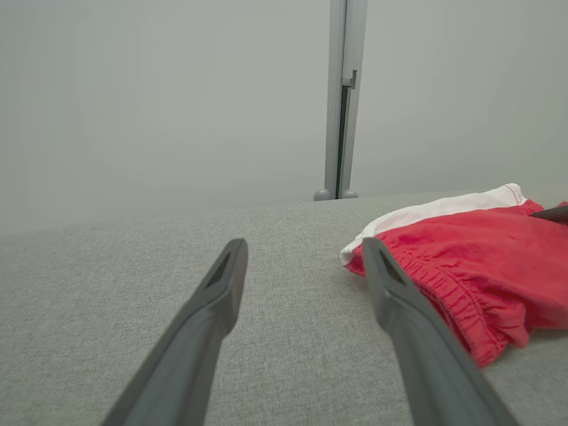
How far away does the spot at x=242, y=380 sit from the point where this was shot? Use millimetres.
Approx. 174 millimetres.
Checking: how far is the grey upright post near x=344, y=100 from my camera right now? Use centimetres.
Approx. 64.7 centimetres.
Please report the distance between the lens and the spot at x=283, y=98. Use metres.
Approx. 0.633 metres.
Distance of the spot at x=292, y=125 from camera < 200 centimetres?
Yes.
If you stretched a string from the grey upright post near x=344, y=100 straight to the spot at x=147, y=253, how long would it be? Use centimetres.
Approx. 52.5 centimetres.
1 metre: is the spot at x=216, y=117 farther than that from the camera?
No.
